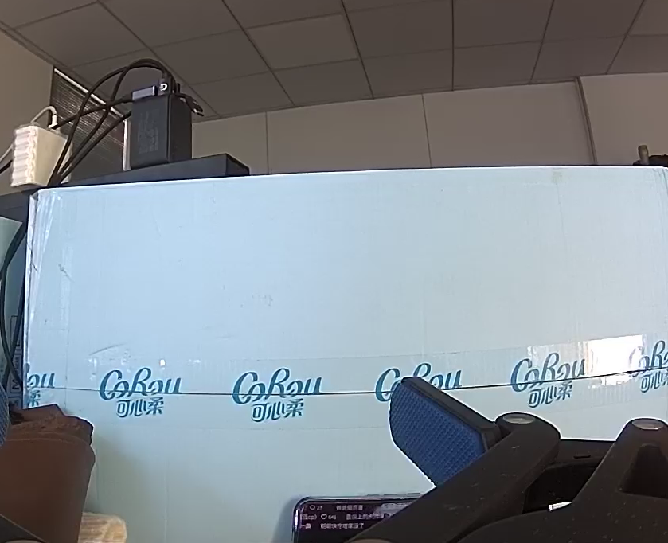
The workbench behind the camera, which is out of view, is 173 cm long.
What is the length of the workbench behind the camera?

The workbench behind the camera is 173 cm long.

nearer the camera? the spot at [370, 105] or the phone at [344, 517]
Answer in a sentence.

Between the spot at [370, 105] and the phone at [344, 517], the lens is nearest to the phone at [344, 517].

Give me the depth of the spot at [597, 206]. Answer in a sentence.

In camera coordinates, the spot at [597, 206] has a depth of 0.38 m.

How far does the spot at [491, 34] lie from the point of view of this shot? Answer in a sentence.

Seen from the camera, the spot at [491, 34] lies at a depth of 3.36 m.

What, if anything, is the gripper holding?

The gripper does not appear to be holding anything.

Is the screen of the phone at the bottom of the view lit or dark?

The phone's screen is lit and displays text.

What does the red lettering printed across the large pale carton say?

The lettering is blue rather than red, and it repeats a stylised brand name with the Chinese characters 可心柔 beneath it.

